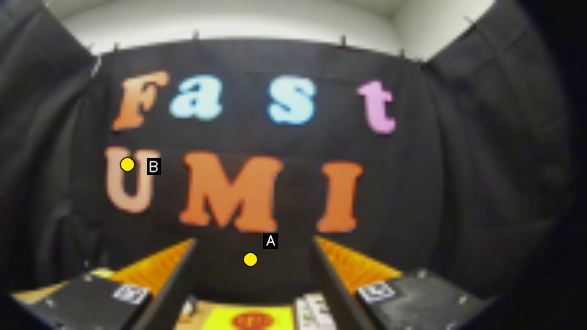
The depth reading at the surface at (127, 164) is 31.5 inches.
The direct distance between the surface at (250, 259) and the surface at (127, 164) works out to 29.6 inches.
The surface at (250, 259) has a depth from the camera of 30.2 inches.
